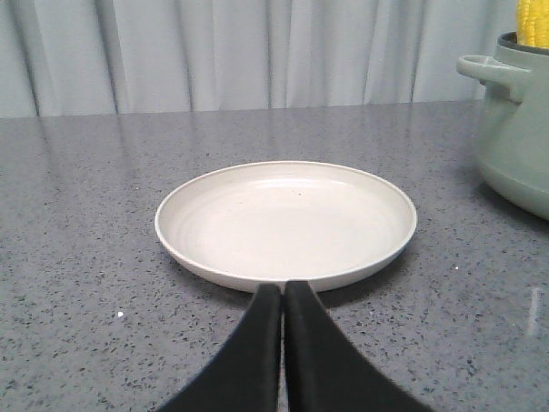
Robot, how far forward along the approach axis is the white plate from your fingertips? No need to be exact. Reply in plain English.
Depth-wise, along the approach, the white plate lies in front of the fingers by 9 inches.
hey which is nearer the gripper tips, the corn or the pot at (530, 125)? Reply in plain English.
Between the pot at (530, 125) and the corn, the end-of-arm tool is nearest to the pot.
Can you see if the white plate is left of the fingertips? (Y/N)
N
